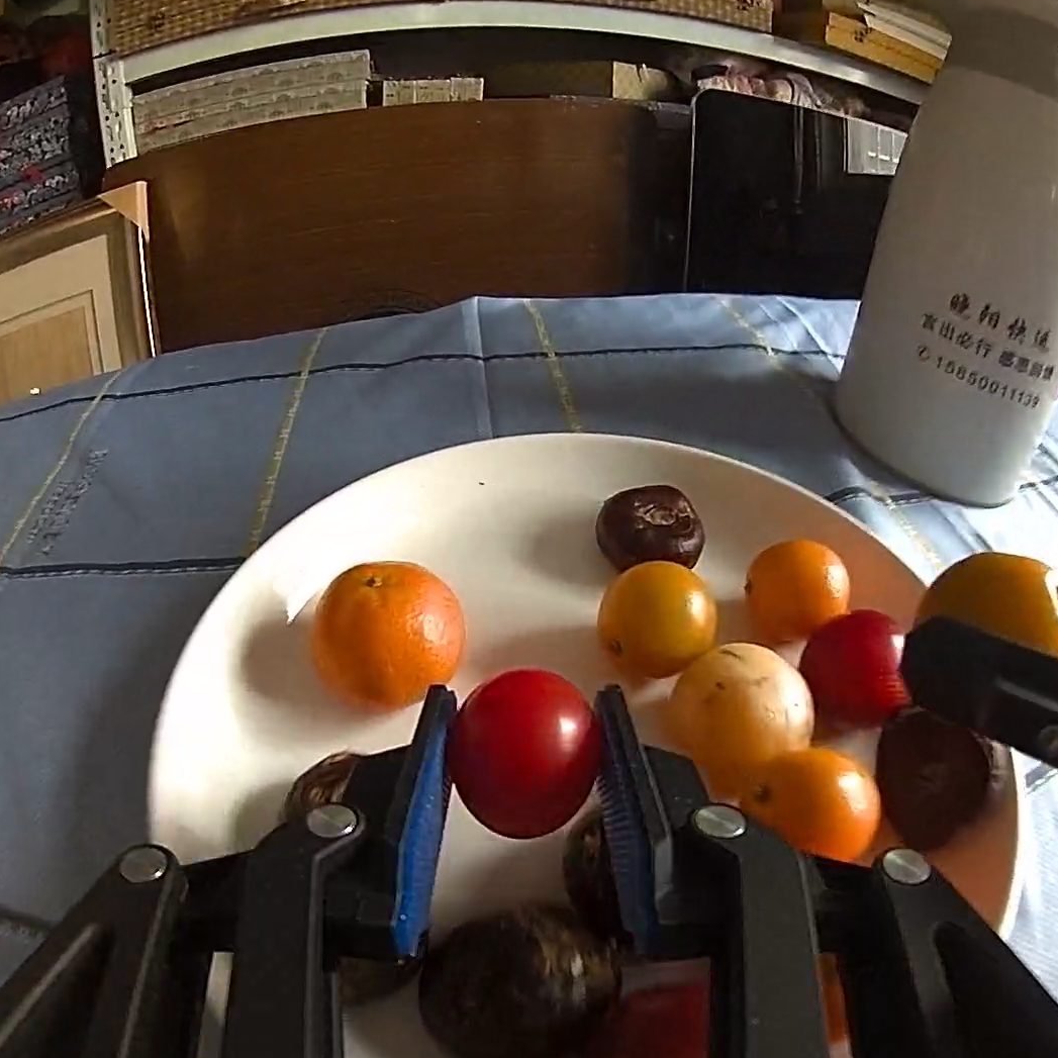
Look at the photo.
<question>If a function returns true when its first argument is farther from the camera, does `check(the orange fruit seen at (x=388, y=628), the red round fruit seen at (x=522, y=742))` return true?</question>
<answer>yes</answer>
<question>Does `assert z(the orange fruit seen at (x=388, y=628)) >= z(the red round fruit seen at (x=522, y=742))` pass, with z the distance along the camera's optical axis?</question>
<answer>yes</answer>
